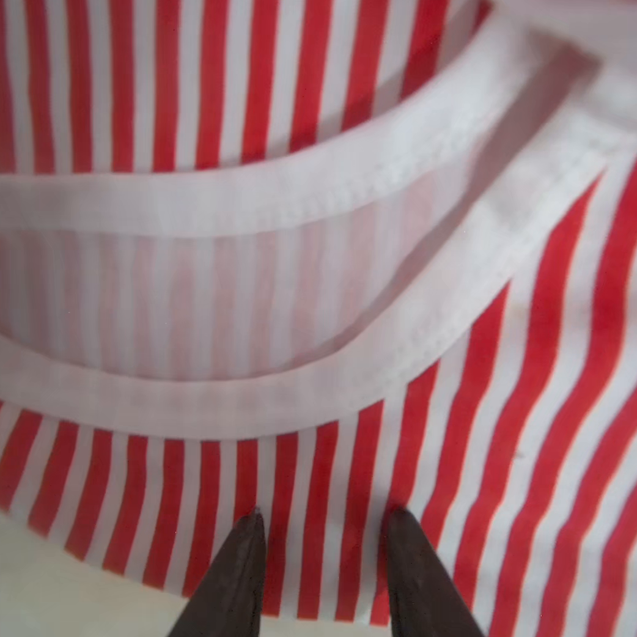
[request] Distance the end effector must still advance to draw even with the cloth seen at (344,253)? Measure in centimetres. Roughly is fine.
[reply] about 2 cm
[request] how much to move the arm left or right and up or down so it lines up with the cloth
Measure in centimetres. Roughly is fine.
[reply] right by 1 cm; up by 6 cm
